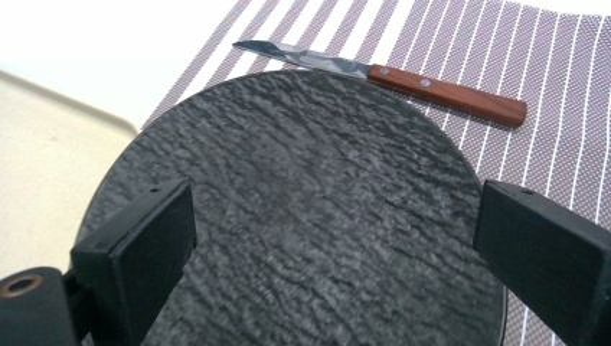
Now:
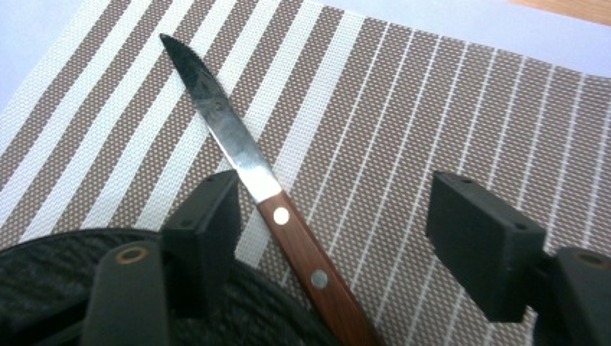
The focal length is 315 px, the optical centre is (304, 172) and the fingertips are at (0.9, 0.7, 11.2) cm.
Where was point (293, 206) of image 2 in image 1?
[389, 67]
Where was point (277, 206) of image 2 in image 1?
[380, 68]
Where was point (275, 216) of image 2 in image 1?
[381, 71]
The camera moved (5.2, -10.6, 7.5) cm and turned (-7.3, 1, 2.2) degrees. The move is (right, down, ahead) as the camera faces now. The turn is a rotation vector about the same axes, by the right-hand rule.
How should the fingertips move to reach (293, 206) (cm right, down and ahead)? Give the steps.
In image 1: (389, 67)
Lens distortion: small
Without the rotation = (389, 67) rotated by (7.3, -1, -2.2) degrees = (382, 17)
Parallax in y = 17 − 206 = -189 px
Pixels from centre = 17 − 172 = -155 px
Depth = (focal length × move down − pixels from centre × move ahead) / parallax = (315 × (-10.6) − (-155) × 7.5) / (-189) = (-3339 − (-1162.5)) / (-189) = -2176.5 / (-189) = 11.5 cm
Right of the camera = (x − centre x) × depth / focal length = (293 − 304) × 11.5 / 315 = -0.4 cm
Down from the camera = (y − centre y) × depth / focal length = (206 − 172) × 11.5 / 315 = 1.2 cm
From the fingertips = (right, down, depth) − fingertips = (-0.4, 1.2, 11.5) − (0.9, 0.7, 11.2) = (-1.3, 0.5, 0.3) cm
Between the fingers? yes
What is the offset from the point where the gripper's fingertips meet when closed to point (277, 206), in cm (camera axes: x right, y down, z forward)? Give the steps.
In image 1: (380, 68)
Lens distortion: small
Without the rotation = (380, 68) rotated by (7.3, -1, -2.2) degrees = (373, 19)
Parallax in y = 19 − 206 = -187 px
Pixels from centre = 19 − 172 = -153 px
Depth = (focal length × move down − pixels from centre × move ahead) / parallax = (315 × (-10.6) − (-153) × 7.5) / (-187) = (-3339 − (-1147.5)) / (-187) = -2191.5 / (-187) = 11.7 cm
Right of the camera = (x − centre x) × depth / focal length = (277 − 304) × 11.7 / 315 = -1.0 cm
Down from the camera = (y − centre y) × depth / focal length = (206 − 172) × 11.7 / 315 = 1.3 cm
From the fingertips = (right, down, depth) − fingertips = (-1.0, 1.3, 11.7) − (0.9, 0.7, 11.2) = (-1.9, 0.6, 0.5) cm
Between the fingers? yes
